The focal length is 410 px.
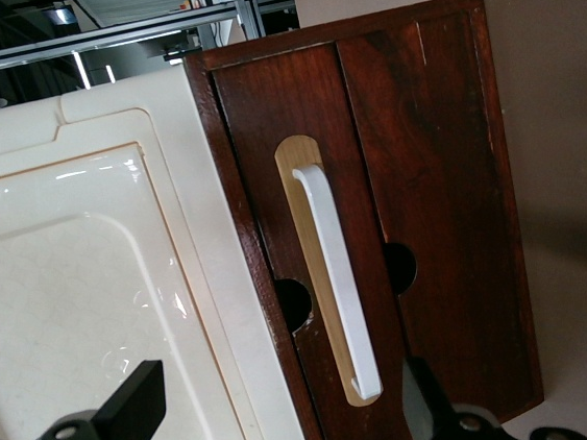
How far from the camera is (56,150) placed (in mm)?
237

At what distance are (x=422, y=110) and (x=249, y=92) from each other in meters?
0.120

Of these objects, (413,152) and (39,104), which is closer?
(39,104)

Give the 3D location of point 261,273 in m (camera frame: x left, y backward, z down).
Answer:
(0.022, -0.274, 0.036)

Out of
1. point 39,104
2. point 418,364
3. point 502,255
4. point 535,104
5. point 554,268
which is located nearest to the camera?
point 418,364

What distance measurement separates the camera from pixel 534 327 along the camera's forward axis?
331 millimetres

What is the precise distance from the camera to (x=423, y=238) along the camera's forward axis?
0.293m

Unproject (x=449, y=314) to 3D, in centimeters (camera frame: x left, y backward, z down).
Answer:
(-12.2, -30.9, 7.3)

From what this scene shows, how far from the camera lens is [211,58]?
9.60 inches

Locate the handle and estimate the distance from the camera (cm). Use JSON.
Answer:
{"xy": [334, 272], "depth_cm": 24.9}

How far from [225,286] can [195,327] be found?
35 millimetres

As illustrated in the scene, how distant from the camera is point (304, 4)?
0.623m

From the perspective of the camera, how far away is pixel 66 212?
0.245 metres

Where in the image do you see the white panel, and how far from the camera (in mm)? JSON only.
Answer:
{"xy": [77, 272], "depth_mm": 253}

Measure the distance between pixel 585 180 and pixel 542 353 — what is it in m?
0.169

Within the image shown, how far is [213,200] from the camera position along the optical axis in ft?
0.858

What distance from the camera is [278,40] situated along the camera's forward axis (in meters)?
0.249

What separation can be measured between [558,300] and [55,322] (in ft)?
1.144

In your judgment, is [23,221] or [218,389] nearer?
[23,221]
